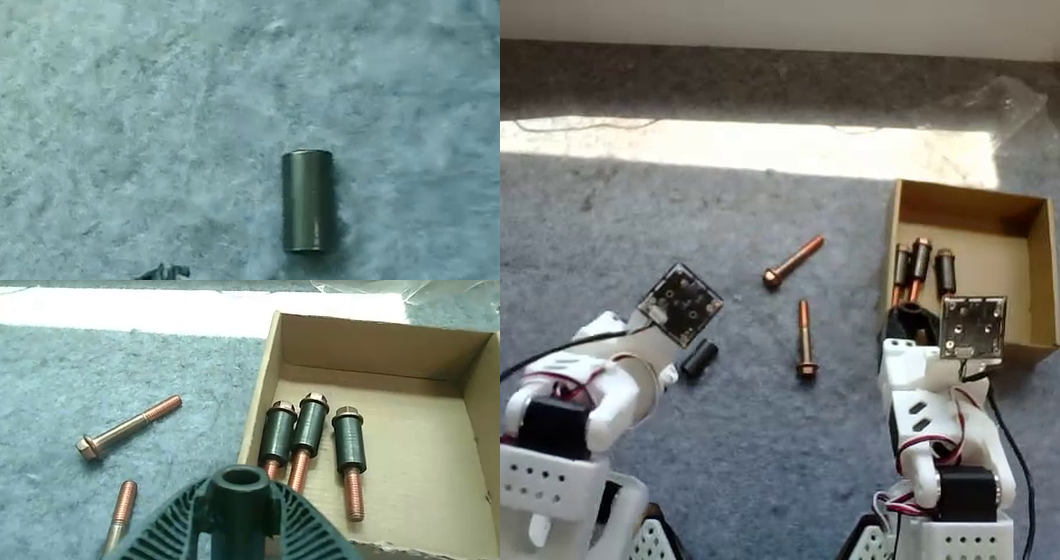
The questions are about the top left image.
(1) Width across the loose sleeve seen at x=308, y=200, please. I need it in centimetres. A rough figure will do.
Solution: 2 centimetres
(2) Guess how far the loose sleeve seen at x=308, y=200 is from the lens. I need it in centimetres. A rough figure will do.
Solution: 18 centimetres
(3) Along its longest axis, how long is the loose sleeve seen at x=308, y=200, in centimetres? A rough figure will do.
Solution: 3 centimetres
